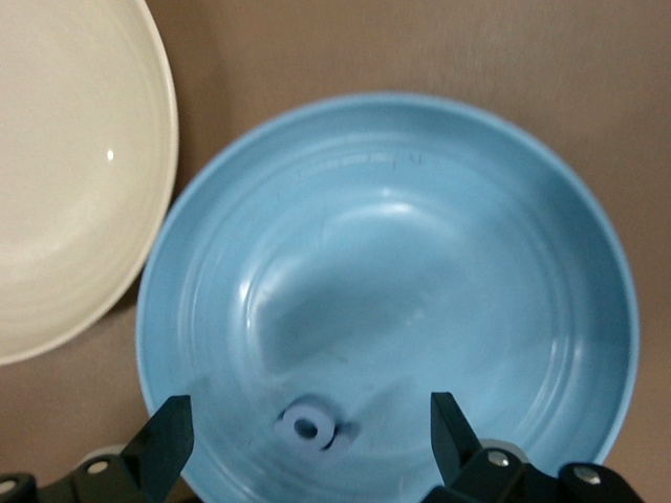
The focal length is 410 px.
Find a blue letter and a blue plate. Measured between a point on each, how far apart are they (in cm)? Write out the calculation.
Blue letter: at (310, 425), depth ≈ 18.6 cm
Blue plate: at (503, 262), depth ≈ 17.5 cm
Difference across the image ≈ 11.3 cm
Depth difference = 18.6 − 17.5 = 1.1 cm
Distance = √(difference across the image² + depth difference²) = √(11.3² + 1.1²) = 11.4 cm
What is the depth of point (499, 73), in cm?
17.1
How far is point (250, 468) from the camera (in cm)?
18.4
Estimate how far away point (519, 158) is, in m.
0.15
